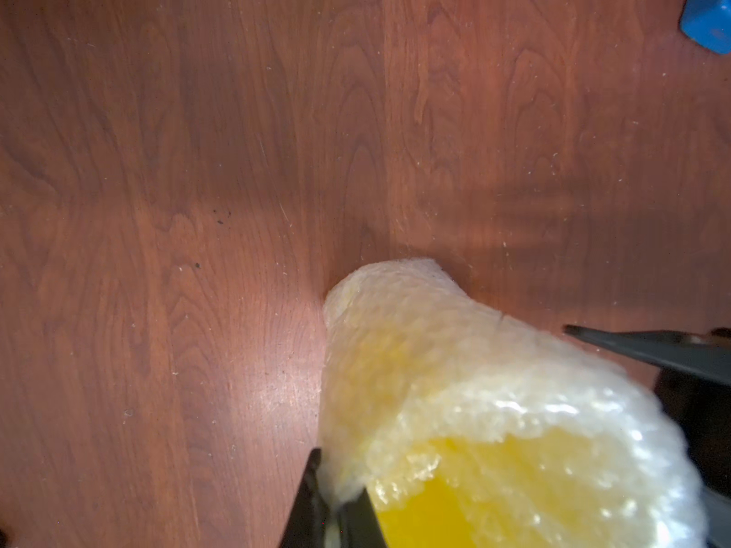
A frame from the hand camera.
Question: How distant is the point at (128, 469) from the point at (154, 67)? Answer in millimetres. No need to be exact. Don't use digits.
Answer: Two hundred seventy-five millimetres.

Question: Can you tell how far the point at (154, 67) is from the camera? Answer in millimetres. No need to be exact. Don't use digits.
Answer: One hundred ninety-one millimetres.

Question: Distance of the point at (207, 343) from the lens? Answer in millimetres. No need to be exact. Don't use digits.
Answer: Two hundred twenty millimetres.

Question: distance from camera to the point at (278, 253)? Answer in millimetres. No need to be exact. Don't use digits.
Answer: Two hundred twenty-four millimetres.

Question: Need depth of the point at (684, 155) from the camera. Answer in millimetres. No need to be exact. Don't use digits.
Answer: Two hundred ninety millimetres.

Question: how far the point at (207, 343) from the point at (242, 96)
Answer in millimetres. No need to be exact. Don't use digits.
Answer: One hundred sixty-eight millimetres.

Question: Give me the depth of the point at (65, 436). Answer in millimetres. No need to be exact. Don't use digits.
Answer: Two hundred five millimetres.

